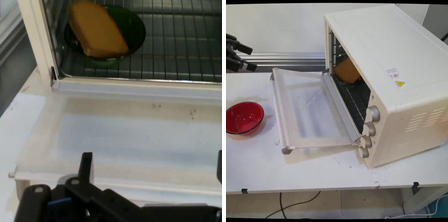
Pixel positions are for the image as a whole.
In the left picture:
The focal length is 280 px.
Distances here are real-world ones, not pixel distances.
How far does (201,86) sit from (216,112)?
0.320 feet

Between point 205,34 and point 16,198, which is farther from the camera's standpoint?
point 205,34

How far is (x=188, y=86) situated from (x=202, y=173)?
189 millimetres

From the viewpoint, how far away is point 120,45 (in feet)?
1.835

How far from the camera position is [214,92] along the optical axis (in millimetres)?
490

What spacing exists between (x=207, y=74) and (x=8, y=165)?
431 millimetres

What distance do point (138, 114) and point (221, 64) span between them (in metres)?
0.214

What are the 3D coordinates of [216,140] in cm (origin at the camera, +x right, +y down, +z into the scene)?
(19.6, 5.5, 53.0)

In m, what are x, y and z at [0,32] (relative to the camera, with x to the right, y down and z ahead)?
(-0.248, -0.177, 0.626)

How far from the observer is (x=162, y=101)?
489mm

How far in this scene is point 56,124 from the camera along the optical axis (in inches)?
21.15

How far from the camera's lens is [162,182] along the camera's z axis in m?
0.336

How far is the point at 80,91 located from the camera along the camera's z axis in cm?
48.5

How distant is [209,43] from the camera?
65.3 centimetres

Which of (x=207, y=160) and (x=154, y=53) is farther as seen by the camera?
(x=154, y=53)

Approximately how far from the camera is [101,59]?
53.3 centimetres

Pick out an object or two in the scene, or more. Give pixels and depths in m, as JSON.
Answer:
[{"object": "green dish", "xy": [132, 25], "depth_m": 0.589}, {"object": "rack", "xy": [185, 55], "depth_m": 0.638}]
